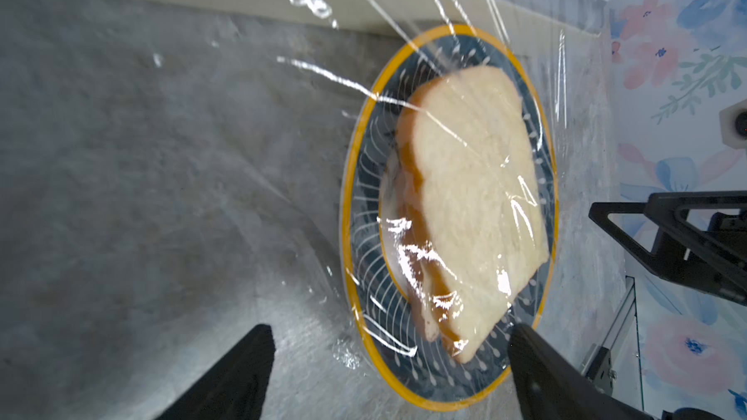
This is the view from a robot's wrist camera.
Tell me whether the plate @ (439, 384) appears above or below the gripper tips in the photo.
below
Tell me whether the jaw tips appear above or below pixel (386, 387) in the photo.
above
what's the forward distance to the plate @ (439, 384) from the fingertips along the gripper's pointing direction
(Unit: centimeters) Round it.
2 cm
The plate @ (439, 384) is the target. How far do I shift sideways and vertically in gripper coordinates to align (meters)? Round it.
right 0.02 m, then down 0.06 m
